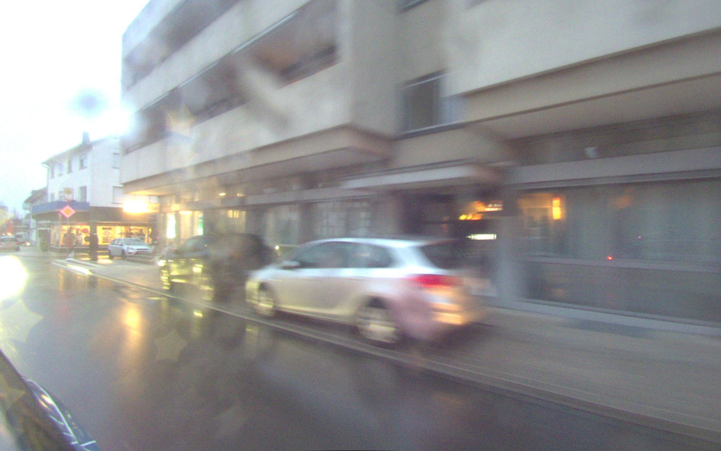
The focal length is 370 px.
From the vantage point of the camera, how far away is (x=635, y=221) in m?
5.91

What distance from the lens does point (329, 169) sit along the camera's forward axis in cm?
1067

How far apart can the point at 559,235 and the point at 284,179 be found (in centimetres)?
870

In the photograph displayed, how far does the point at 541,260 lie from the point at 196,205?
13.6m

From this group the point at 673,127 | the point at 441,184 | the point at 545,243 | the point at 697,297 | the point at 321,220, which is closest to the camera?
the point at 697,297

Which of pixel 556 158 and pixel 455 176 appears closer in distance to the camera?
pixel 455 176

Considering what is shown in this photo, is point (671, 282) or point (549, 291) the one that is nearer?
point (671, 282)

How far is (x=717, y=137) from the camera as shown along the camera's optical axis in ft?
17.6

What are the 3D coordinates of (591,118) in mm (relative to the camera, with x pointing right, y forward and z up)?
(3840, 6082, 1660)

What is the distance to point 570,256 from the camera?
645cm

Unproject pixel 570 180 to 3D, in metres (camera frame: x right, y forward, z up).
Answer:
(3.62, 6.28, 0.71)

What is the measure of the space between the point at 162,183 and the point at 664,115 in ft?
50.8

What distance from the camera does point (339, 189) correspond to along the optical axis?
392 inches

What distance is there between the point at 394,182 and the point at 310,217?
4.74 m

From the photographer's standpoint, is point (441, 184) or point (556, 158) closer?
point (556, 158)

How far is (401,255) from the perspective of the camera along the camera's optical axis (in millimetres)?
5102

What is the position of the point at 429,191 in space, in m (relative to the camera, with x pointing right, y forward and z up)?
(1.65, 8.30, 0.71)

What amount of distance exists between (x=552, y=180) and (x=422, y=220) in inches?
134

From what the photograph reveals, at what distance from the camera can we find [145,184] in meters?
16.4

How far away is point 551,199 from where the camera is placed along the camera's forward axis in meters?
6.66

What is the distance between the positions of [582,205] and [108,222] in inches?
1571

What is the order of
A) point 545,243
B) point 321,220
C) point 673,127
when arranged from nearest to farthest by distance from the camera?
1. point 673,127
2. point 545,243
3. point 321,220

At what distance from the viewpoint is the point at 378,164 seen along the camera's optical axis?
31.8ft
